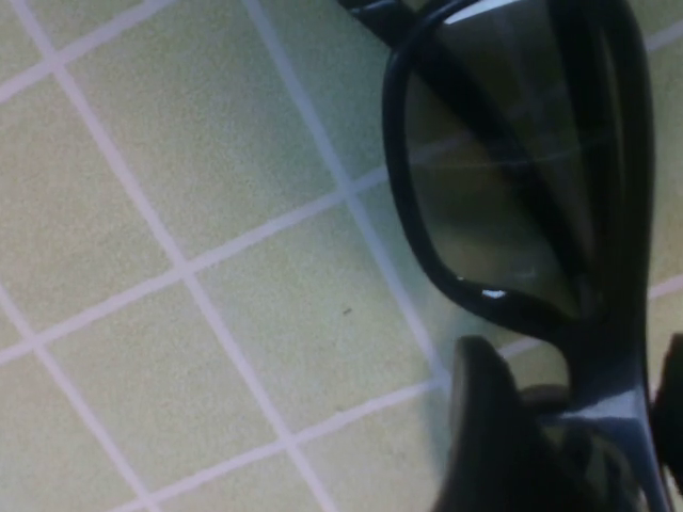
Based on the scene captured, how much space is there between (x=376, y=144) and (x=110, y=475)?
4.16 inches

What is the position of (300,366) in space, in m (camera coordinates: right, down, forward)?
(-0.009, 0.023, 0.153)

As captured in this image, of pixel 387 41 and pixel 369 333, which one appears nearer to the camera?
pixel 387 41

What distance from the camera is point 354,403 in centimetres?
15.5

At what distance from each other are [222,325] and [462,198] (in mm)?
61

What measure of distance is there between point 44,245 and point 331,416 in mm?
76

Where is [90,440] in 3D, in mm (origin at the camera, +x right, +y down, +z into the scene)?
(-61, 42, 161)

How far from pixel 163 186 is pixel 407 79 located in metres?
0.06

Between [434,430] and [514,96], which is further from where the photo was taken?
[434,430]

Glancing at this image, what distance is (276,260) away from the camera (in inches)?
5.69

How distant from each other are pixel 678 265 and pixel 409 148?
6.5 centimetres

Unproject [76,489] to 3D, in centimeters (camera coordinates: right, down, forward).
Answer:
(-6.7, 5.6, 16.6)

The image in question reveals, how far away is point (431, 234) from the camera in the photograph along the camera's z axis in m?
0.14

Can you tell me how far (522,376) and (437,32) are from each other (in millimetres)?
79

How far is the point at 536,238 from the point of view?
13.8 centimetres

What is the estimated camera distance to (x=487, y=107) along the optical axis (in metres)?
0.13

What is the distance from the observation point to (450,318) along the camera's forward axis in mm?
148

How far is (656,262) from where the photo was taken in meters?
0.14

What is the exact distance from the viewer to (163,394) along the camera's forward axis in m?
0.16

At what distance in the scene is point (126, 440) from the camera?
0.16 meters
